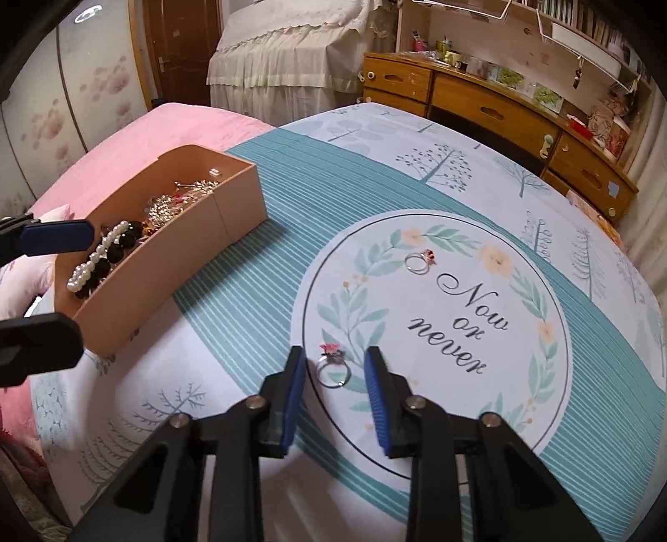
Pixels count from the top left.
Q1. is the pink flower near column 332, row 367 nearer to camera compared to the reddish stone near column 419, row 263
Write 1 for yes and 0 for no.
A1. 1

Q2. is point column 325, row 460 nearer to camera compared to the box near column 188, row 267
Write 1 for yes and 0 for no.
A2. 1

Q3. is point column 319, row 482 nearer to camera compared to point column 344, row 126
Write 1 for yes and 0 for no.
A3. 1

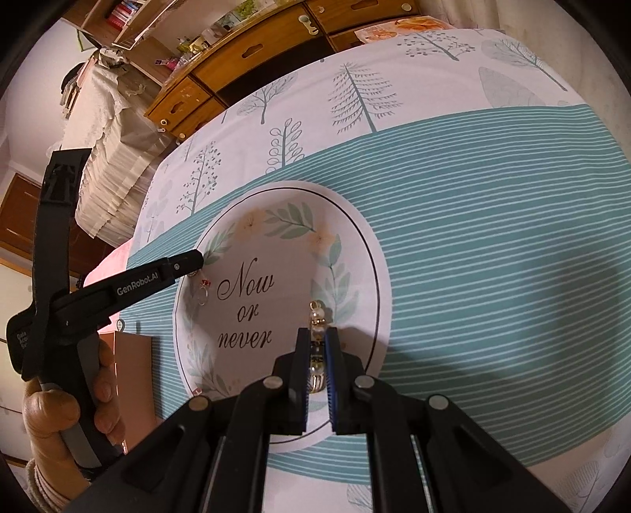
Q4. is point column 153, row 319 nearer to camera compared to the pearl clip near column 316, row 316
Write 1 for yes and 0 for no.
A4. 0

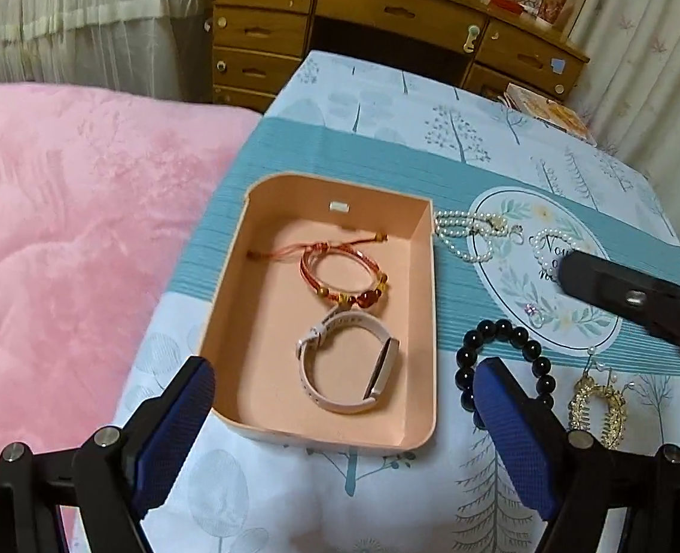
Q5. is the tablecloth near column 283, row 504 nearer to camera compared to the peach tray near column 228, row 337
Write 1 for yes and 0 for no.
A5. 1

